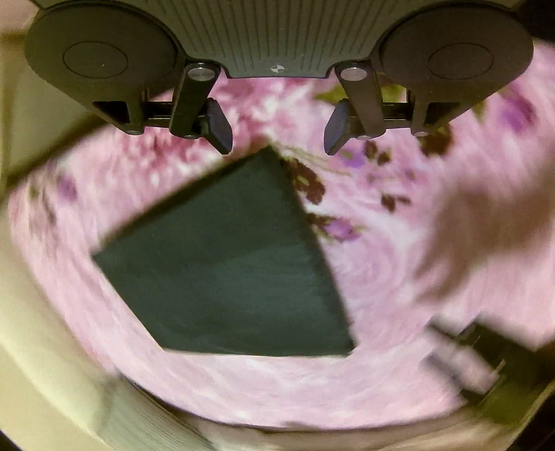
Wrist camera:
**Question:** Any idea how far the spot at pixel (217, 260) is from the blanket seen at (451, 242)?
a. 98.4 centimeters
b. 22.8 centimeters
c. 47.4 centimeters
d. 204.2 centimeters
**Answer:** b

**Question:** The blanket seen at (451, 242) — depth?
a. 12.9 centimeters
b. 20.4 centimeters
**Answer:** b

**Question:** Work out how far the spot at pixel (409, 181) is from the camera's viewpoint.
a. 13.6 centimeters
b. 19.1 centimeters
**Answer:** b

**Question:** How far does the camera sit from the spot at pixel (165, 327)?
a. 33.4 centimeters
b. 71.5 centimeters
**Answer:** a

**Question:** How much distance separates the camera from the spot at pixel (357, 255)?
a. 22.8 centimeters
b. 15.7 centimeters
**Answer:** a

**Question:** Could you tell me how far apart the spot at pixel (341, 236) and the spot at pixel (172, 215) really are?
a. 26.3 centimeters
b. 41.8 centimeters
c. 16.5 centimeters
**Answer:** c

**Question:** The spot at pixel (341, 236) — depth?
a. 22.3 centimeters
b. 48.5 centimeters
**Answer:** a

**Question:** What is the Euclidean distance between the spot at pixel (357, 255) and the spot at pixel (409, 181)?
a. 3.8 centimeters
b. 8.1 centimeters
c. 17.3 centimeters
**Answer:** b

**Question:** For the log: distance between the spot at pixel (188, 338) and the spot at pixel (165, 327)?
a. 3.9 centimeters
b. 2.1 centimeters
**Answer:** a

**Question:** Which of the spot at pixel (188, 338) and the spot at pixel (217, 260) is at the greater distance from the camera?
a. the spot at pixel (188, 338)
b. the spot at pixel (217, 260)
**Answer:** a

